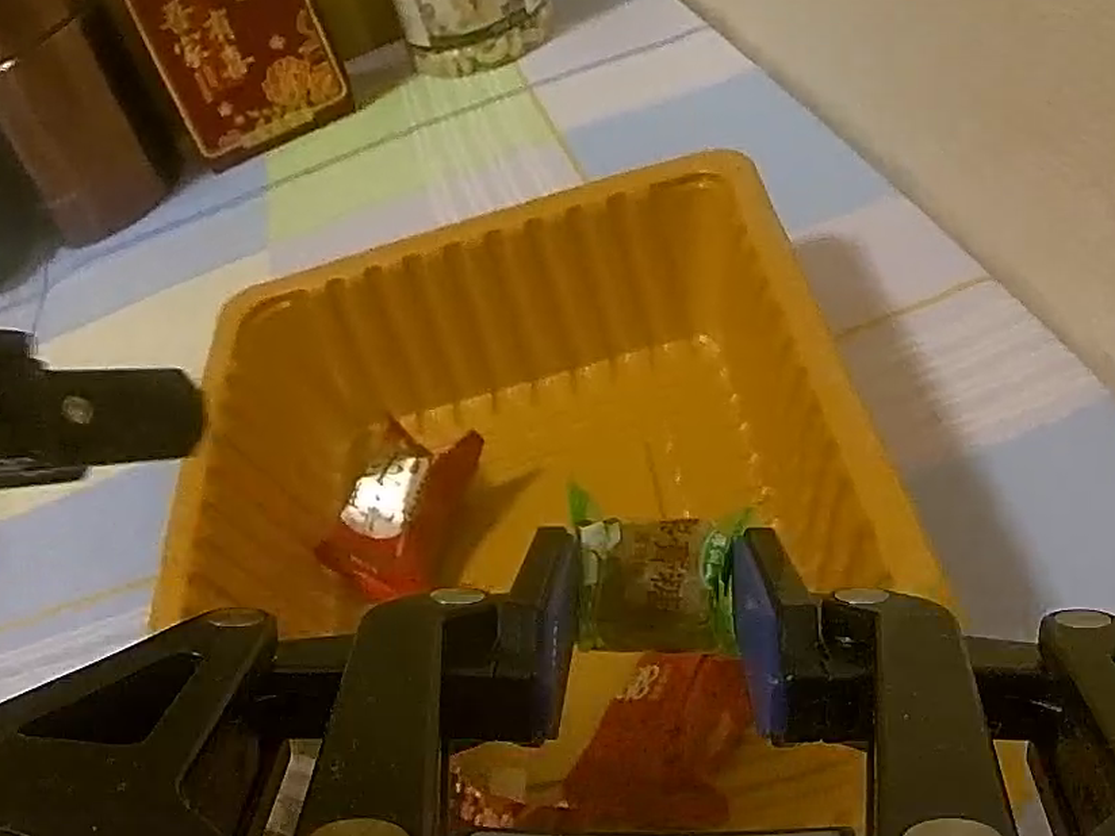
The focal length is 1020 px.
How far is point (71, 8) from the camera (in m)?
0.528
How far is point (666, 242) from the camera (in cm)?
37.6
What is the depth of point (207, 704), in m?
0.072
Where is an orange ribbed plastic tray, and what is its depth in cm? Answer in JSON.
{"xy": [520, 240], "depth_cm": 37.1}
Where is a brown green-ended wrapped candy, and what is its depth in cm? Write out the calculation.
Pixel: (652, 576)
Endpoints: (644, 649), (657, 521)
Size in pixels = sqrt((657 - 644)**2 + (649 - 521)**2) = 129 px
Actual size ~ 1.8 cm
Distance = focal length * actual size / size in pixels = 1020 * 1.8 / 129 = 14.2 cm
